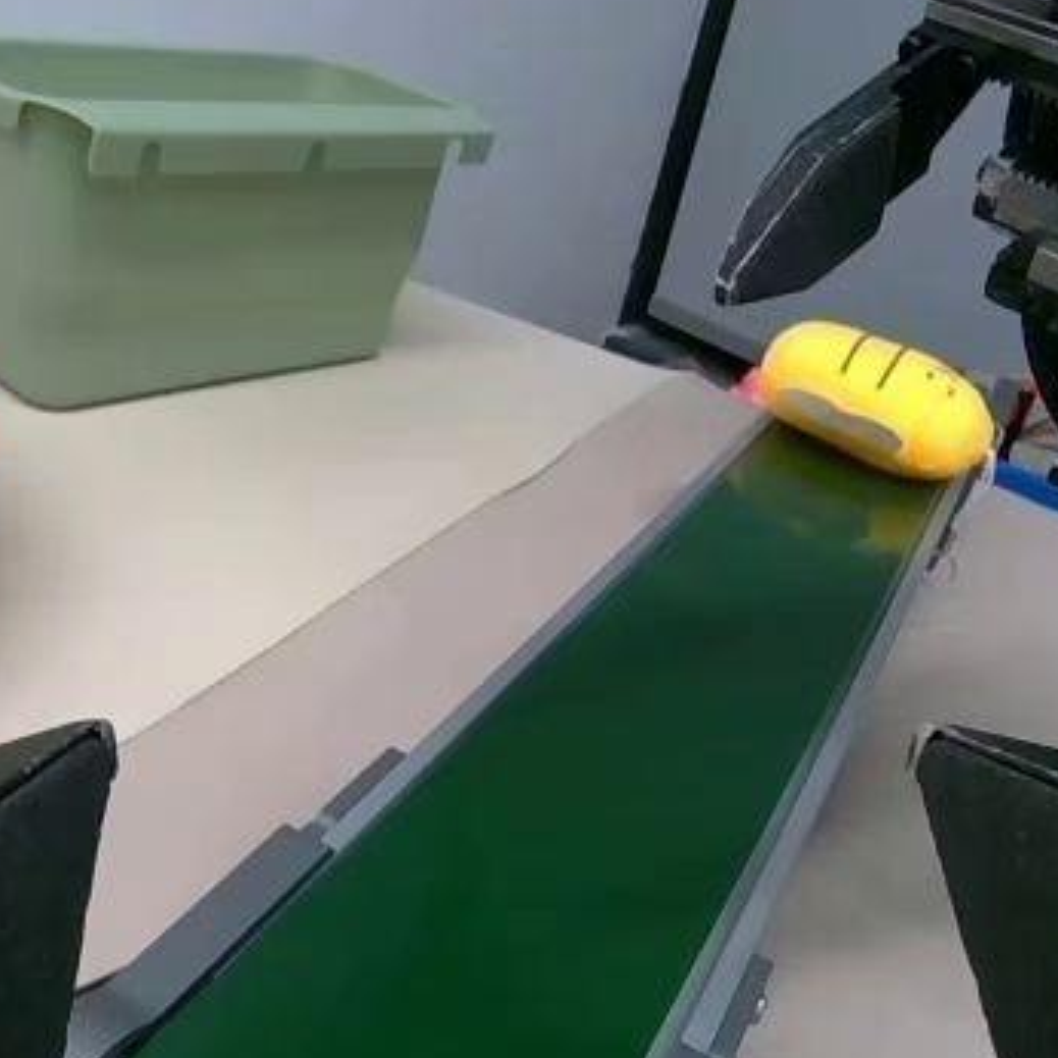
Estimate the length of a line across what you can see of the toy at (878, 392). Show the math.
Physical size ≈ 5.2 cm
Endpoints: (849, 455), (901, 344)
Size in pixels = √((901 − 849)² + (455 − 344)²) = 123 px
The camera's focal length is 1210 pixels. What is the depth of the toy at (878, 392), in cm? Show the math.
Depth = focal length × physical size ÷ size in pixels = 1210 × 5.2 ÷ 123 = 51.2 cm
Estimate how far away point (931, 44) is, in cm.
21.1
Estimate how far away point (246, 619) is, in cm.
45.5
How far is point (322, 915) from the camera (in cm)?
23.5
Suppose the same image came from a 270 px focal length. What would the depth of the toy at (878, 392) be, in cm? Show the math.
Depth = focal length × physical size ÷ size in pixels = 270 × 5.2 ÷ 123 = 11.4 cm
